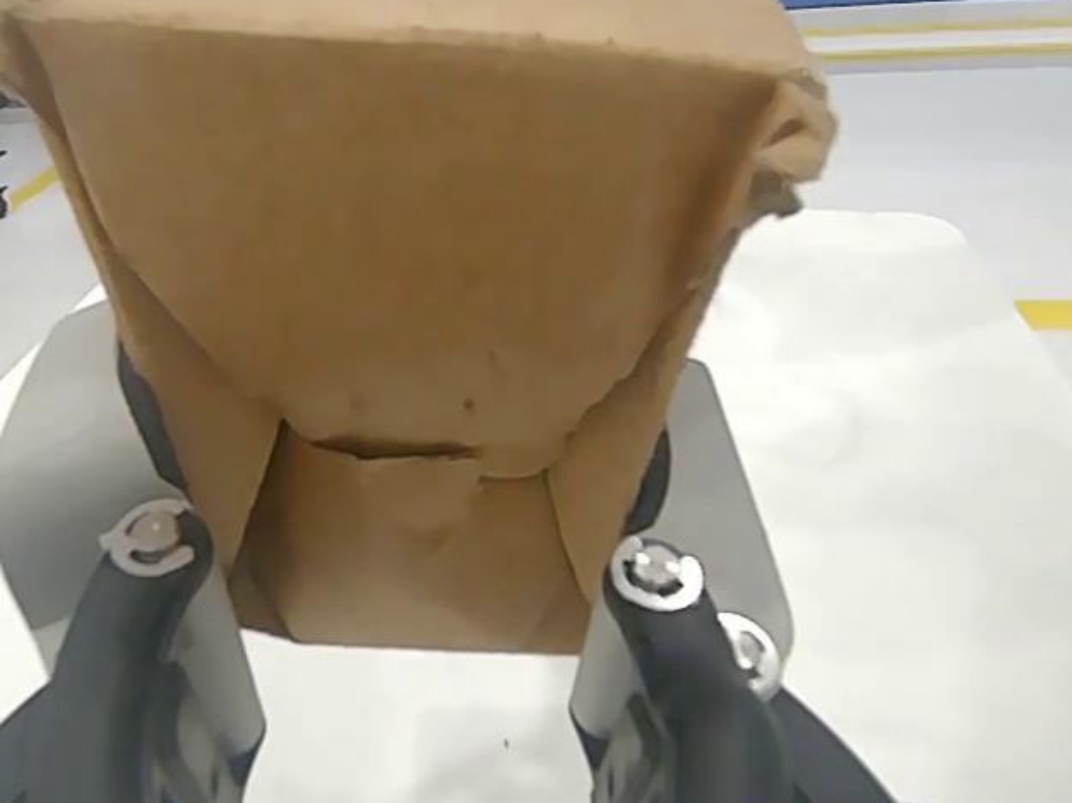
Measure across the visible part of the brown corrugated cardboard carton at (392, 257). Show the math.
Physical span ≈ 7.8 cm
Edges: (146, 377), (808, 55)
Span in pixels = √((808 − 146)² + (377 − 55)²) = 736 px
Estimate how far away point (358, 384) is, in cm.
10.0
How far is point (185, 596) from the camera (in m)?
0.083
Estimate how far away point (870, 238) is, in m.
0.551
